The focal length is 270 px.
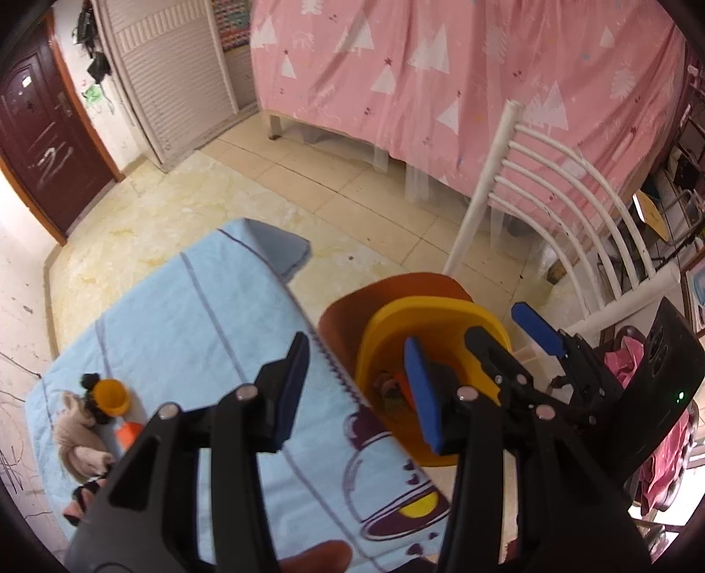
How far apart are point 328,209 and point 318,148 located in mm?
554

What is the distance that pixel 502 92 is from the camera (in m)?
0.745

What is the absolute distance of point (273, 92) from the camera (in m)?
1.298

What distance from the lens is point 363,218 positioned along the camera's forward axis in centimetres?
129.3

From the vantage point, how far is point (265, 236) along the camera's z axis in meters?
0.366

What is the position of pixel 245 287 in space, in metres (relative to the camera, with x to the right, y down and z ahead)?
(-0.111, 0.009, 0.257)

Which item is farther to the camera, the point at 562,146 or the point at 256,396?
the point at 562,146

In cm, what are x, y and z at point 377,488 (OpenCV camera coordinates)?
(1.6, 16.5, 16.6)

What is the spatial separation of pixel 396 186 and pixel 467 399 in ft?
4.727

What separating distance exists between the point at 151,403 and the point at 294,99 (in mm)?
1576

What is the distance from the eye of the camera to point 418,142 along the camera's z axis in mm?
1050

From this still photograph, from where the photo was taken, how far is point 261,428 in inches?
2.61

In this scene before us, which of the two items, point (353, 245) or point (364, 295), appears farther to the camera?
point (353, 245)

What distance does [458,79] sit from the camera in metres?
0.777

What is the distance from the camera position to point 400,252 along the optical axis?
1.196 metres

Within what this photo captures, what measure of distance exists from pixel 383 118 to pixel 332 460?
125.7 centimetres

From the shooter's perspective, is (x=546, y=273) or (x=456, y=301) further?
(x=546, y=273)

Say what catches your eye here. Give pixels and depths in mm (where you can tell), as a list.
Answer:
- yellow bin [440, 317]: 385 mm
- orange block [127, 432]
- soft light-blue cloth [184, 317]: 240 mm
- small orange cup [109, 396]
- white chair [551, 176]: 802 mm
